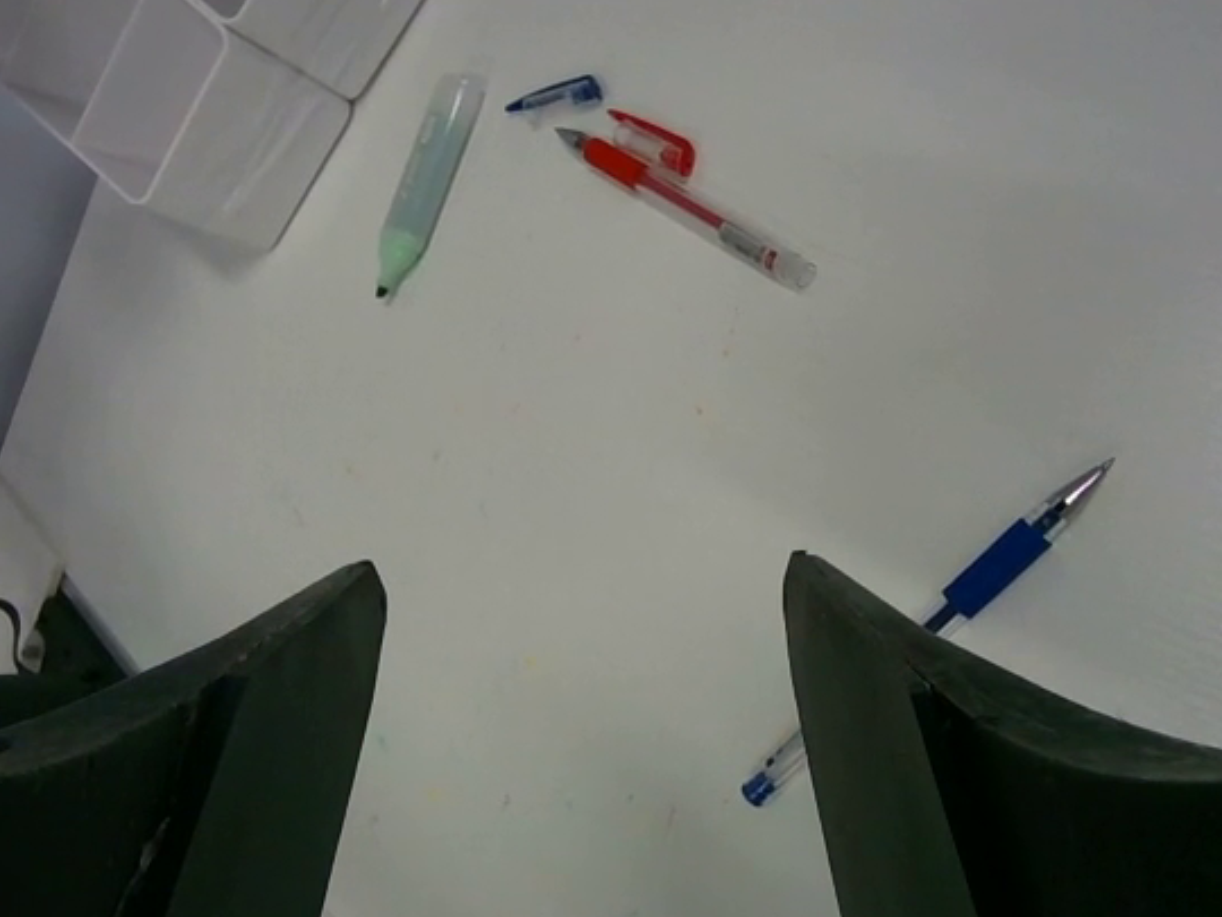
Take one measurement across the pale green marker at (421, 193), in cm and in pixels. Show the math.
True span ≈ 10.3 cm
Endpoints: (382, 296), (466, 76)
Span in the image = √((466 − 382)² + (296 − 76)²) = 235 px
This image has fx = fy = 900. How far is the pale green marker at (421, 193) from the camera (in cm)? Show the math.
Distance from the camera = focal length × true span / span in the image = 900 × 10.3 / 235 = 39.4 cm
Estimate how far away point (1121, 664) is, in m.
0.22
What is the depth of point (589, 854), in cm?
29.7
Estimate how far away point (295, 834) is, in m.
0.11
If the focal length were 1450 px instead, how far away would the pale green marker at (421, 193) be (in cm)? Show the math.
Distance from the camera = focal length × true span / span in the image = 1450 × 10.3 / 235 = 63.6 cm
